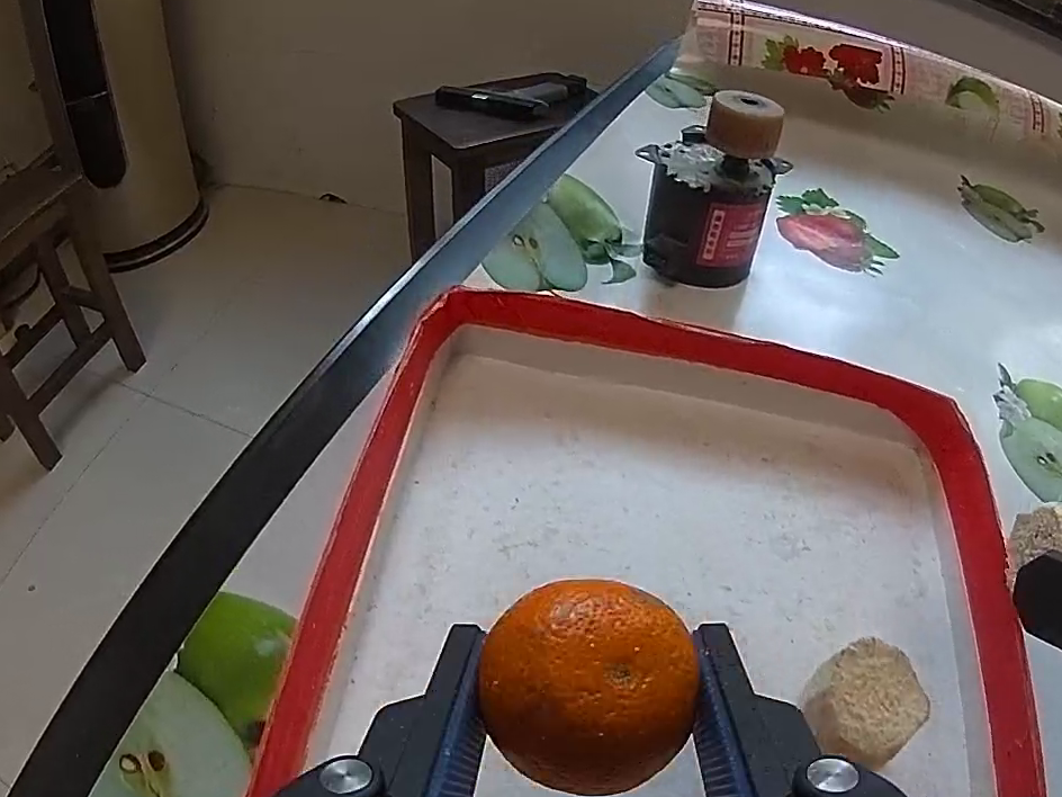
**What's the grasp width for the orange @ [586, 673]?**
34 millimetres

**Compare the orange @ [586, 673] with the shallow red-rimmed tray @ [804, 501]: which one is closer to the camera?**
the orange

